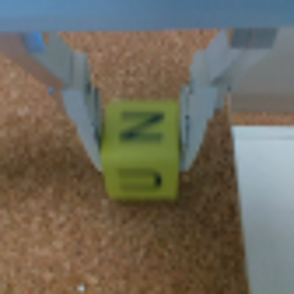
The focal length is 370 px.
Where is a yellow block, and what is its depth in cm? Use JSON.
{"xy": [141, 148], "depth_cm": 18.5}
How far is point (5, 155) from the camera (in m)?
0.217
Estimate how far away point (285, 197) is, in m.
0.320
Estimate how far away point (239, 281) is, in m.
0.177
